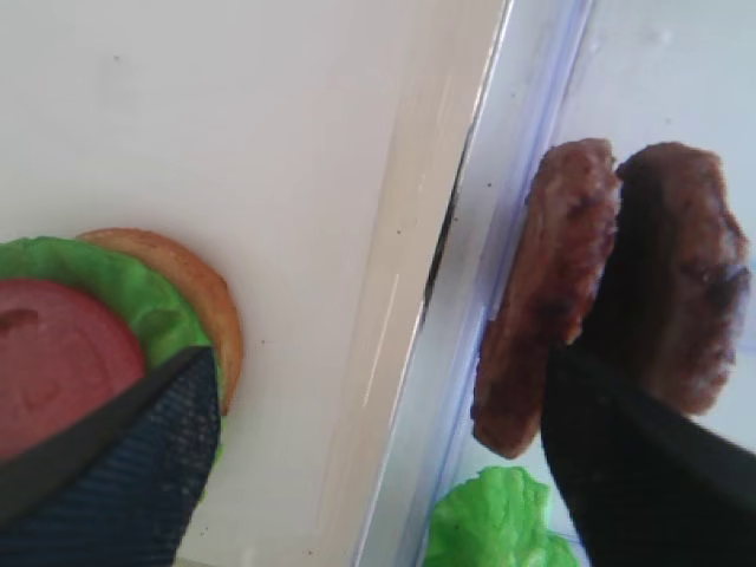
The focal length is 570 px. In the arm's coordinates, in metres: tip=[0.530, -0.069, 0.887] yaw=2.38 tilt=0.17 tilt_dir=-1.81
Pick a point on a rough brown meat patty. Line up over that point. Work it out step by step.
Rough brown meat patty: pixel (571, 225)
Where the gripper would land: (399, 272)
Gap right in the image ≈ 0.040 m
Gap up in the image ≈ 0.034 m
Image right, in the arm's axes = (cos(yaw), sin(yaw)) = (cos(2.38), sin(2.38)) = (-0.724, 0.690)
Image up, in the arm's axes = (-sin(yaw), cos(yaw)) = (-0.690, -0.724)
Move = gap right * image right + gap up * image up = 0.040 * (-0.724, 0.690) + 0.034 * (-0.690, -0.724) = (-0.052, 0.003) m
Target = tip + move = (0.530, -0.069) + (-0.052, 0.003) = (0.478, -0.066) m
Length of the move = sqrt((-0.052)^2 + 0.003^2) = 0.052 m
Lined up before the move (within 0.02 m)? 0.052 >= 0.02, so no
